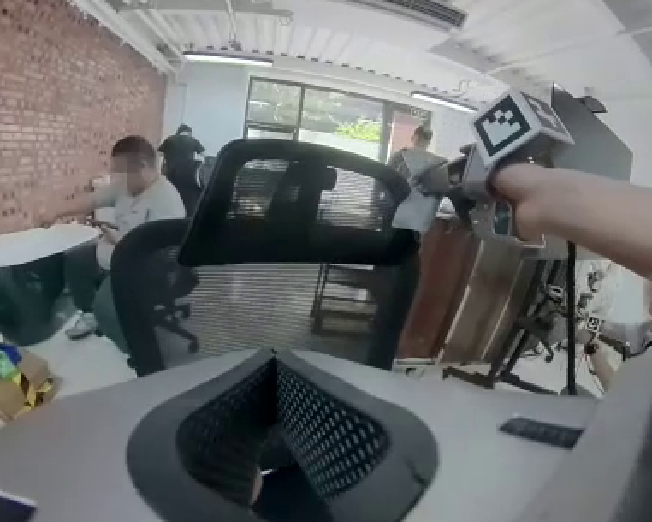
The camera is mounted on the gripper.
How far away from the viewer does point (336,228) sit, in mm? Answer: 352 mm
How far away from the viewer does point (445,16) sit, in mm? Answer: 1443 mm
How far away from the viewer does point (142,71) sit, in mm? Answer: 2197 mm
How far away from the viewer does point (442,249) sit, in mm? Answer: 1283 mm
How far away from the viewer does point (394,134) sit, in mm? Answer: 4204 mm
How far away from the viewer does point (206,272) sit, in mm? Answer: 313 mm
